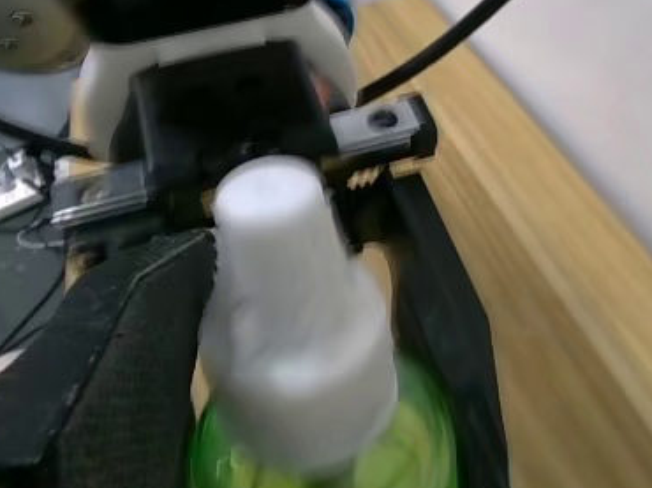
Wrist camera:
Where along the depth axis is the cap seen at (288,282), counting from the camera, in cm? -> 8.8cm
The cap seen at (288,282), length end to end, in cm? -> 4.6cm
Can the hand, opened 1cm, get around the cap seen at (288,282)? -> No
